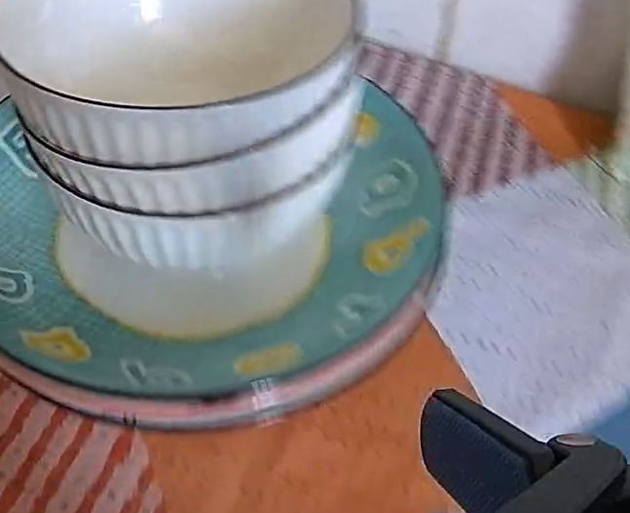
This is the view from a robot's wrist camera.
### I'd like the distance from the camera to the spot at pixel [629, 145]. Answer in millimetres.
I'd say 344 mm.

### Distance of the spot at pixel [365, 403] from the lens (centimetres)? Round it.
26 cm, roughly.

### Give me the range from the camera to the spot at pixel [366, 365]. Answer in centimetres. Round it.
That's 23 cm.

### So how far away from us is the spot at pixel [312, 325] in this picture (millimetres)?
I'd estimate 249 mm.

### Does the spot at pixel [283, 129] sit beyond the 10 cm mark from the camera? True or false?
true

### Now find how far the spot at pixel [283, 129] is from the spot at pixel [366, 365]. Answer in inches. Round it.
Roughly 3 in in a straight line.

